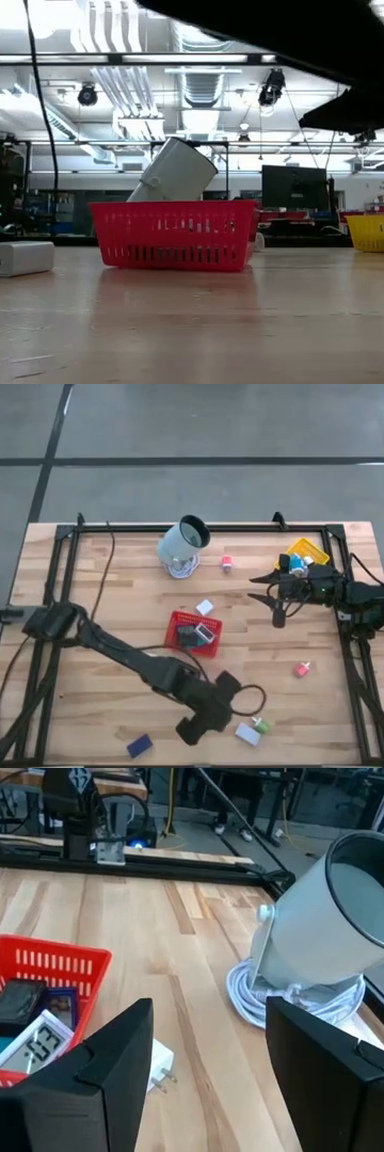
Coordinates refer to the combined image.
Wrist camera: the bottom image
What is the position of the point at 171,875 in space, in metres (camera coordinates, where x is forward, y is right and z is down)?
(0.673, -0.041, -0.164)

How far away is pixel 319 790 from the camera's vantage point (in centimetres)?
427.0

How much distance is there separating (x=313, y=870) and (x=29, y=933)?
0.347 meters

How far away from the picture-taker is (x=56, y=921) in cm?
47.9

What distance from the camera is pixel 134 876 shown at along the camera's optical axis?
2.154 feet

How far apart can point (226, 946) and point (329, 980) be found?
0.187 m

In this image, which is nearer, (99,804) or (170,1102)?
(170,1102)

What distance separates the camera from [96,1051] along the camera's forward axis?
0.233ft

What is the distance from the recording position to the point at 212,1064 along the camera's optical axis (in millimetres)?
320

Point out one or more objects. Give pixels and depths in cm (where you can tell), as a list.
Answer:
- red tray (4,960): 33.2 cm
- black block (15,1005): 28.6 cm
- white plug block (162,1058): 28.3 cm
- coiled white cable (246,994)

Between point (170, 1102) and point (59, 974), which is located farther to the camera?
point (59, 974)

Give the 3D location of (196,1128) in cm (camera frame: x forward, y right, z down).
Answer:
(26.5, 0.4, 12.8)

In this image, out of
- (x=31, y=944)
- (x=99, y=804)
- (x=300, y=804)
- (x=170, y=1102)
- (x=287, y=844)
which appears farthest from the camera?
(x=300, y=804)

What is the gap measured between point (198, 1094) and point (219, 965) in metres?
0.197

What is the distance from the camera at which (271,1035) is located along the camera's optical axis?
100 mm

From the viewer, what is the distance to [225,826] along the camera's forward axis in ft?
13.725

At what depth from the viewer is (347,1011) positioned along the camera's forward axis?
14.35 inches

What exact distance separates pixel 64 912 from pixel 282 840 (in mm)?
4014
